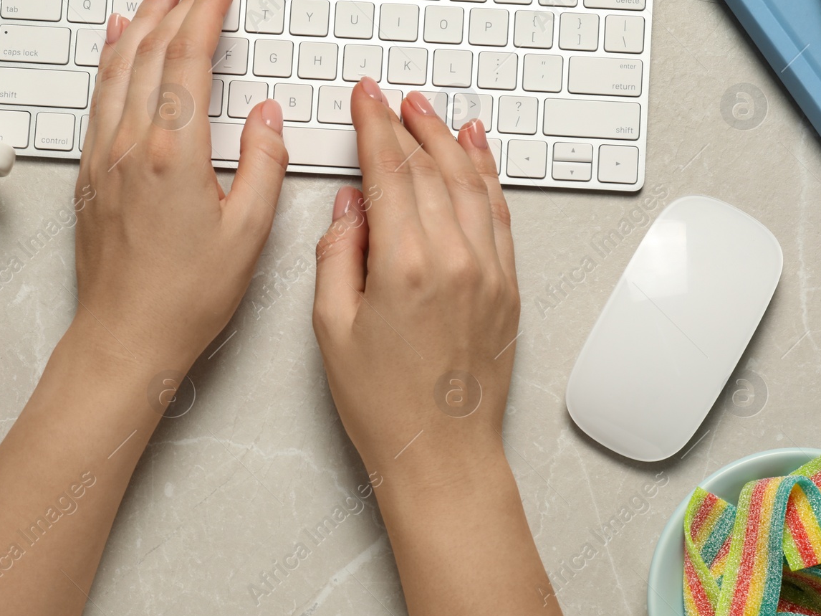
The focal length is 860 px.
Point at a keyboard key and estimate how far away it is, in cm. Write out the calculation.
Location: (592, 118)
Edge pixels: (545, 117), (640, 120)
Span in pixels = sqrt((640 - 545)^2 + (120 - 117)^2) = 95 px
Physical span: about 4.1 cm
Distance from the camera = focal length * physical span / span in pixels = 860 * 4.1 / 95 = 37.1 cm
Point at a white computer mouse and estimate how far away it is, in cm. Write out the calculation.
Location: (673, 328)
Edge pixels: (607, 445), (740, 211)
Span in pixels = sqrt((740 - 607)^2 + (445 - 211)^2) = 269 px
Physical span: about 11.4 cm
Distance from the camera = focal length * physical span / span in pixels = 860 * 11.4 / 269 = 36.4 cm
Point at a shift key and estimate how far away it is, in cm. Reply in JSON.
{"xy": [41, 87], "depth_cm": 37.5}
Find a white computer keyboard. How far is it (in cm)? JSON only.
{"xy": [342, 25], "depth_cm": 37.5}
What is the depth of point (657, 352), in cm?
36.1
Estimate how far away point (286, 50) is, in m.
0.373
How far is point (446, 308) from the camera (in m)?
0.355
